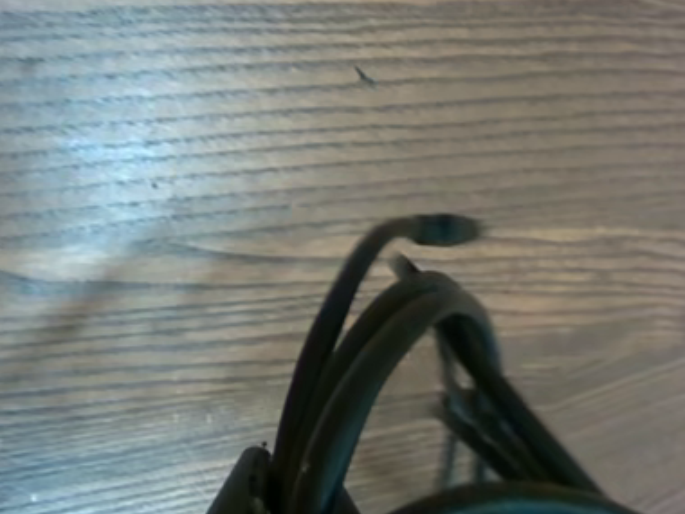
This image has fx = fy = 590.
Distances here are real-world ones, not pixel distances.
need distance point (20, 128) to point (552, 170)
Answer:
Approximately 9.5 inches
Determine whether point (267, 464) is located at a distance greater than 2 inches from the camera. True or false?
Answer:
True
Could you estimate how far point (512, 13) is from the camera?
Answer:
Approximately 11.1 inches
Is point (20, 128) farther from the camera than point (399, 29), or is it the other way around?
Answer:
Point (399, 29)
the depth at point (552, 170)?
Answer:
Approximately 11.9 inches
